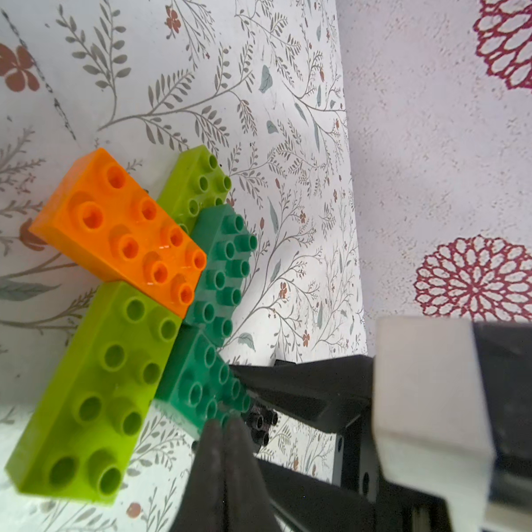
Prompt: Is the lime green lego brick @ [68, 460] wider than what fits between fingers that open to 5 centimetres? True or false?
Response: false

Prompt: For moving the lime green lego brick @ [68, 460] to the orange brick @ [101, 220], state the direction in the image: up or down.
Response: up

